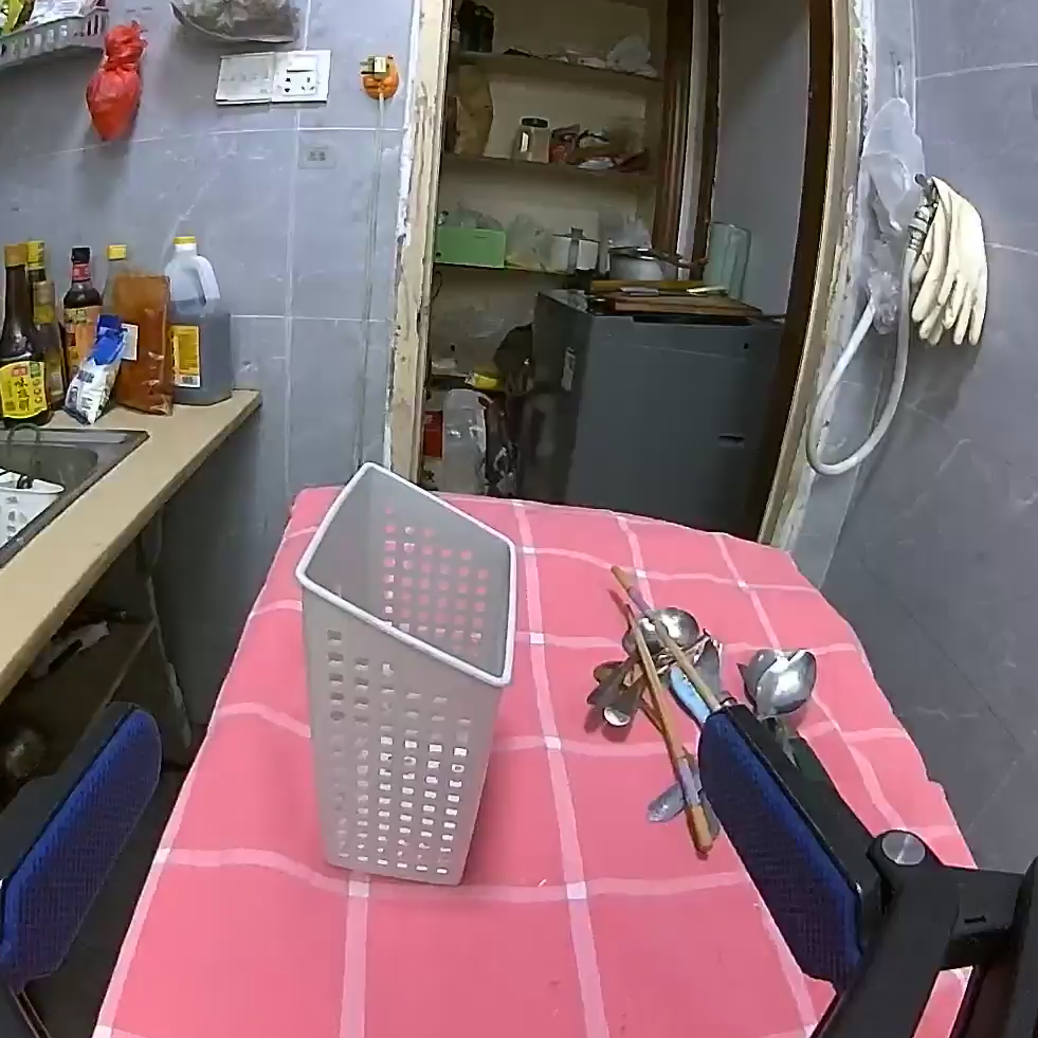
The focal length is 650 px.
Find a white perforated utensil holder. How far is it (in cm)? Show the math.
Location: (407, 688)
Opposite edges: (306, 667), (508, 682)
Size in pixels = sqrt((508 - 306)^2 + (682 - 667)^2) = 203 px
Real size ≈ 7.3 cm
Distance = focal length * real size / size in pixels = 650 * 7.3 / 203 = 23.4 cm
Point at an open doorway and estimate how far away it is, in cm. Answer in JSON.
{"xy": [631, 212], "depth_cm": 204.0}
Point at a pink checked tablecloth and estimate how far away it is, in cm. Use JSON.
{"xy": [493, 1005], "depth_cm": 22.5}
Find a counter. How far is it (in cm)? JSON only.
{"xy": [38, 614], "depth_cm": 43.9}
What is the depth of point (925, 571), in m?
0.805
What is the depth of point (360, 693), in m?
0.232
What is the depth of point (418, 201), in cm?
88.9
